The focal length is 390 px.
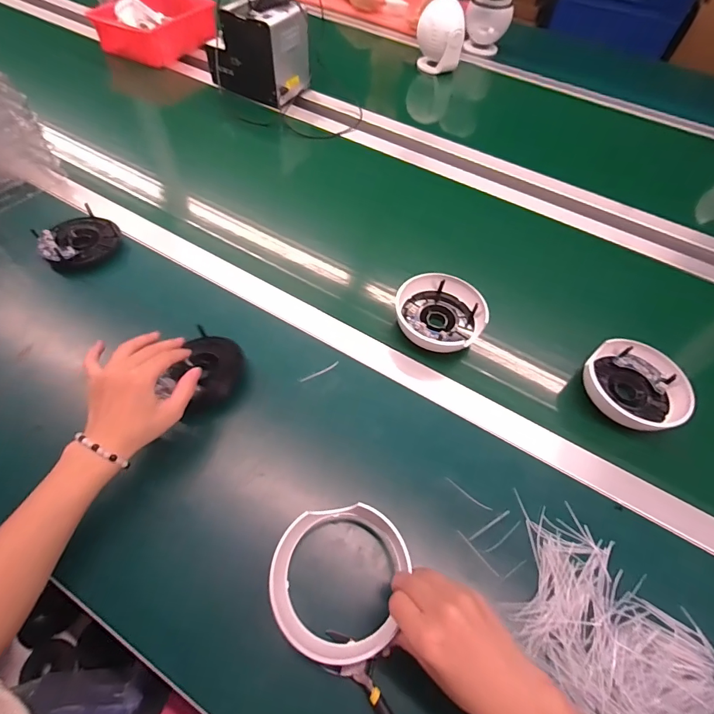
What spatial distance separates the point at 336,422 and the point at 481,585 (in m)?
0.215

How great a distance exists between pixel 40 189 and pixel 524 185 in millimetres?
899

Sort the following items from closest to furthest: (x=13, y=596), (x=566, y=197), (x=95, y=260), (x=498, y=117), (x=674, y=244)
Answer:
(x=13, y=596)
(x=95, y=260)
(x=674, y=244)
(x=566, y=197)
(x=498, y=117)

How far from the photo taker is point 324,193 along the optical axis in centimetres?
103.7

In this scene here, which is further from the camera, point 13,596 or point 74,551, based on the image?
point 74,551

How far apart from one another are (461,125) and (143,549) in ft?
4.557

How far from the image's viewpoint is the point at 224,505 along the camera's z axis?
407 millimetres

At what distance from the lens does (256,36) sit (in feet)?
2.456

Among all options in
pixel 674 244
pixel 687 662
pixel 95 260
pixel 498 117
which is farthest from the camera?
pixel 498 117

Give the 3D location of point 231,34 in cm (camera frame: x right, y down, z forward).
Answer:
(-24.8, -63.6, 77.8)

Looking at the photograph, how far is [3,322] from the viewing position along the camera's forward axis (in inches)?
19.81

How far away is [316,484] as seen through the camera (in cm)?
42.7

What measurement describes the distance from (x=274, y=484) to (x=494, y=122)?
4.197ft

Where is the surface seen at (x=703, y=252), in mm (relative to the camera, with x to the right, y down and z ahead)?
(620, -186, 704)

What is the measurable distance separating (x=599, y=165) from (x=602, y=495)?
1.035 meters

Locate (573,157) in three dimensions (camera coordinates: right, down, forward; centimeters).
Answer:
(62.3, -57.5, 113.5)

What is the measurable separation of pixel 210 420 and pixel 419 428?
0.765 feet

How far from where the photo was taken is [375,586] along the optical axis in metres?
0.359

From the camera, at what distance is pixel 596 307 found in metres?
0.863

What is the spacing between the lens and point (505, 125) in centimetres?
121.0

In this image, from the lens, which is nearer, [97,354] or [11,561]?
[11,561]

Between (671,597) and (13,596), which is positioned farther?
(671,597)

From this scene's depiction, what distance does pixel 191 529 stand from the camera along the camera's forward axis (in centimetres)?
39.1
